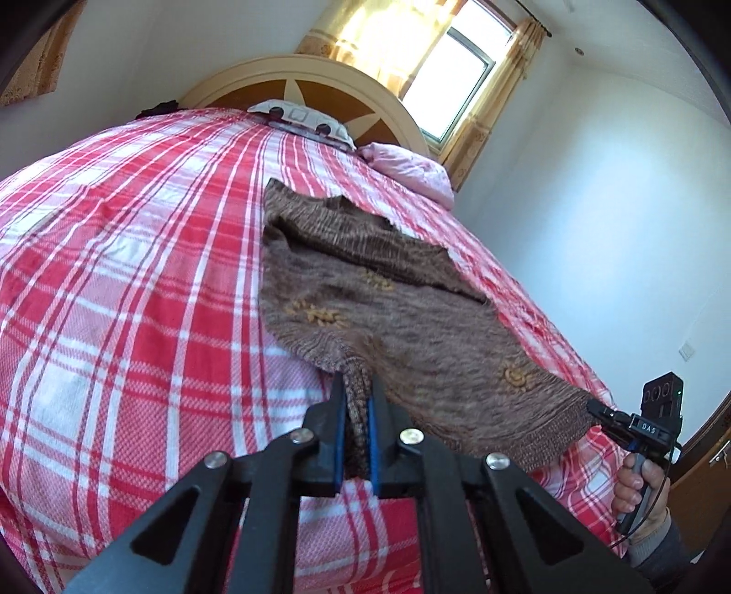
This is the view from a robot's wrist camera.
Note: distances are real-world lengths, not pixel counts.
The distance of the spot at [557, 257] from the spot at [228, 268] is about 1656 mm.
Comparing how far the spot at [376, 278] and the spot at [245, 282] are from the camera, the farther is the spot at [376, 278].
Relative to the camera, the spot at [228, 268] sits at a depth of 243 mm.
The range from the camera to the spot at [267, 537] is 41 mm.
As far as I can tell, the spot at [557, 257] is 1281 mm from the camera.
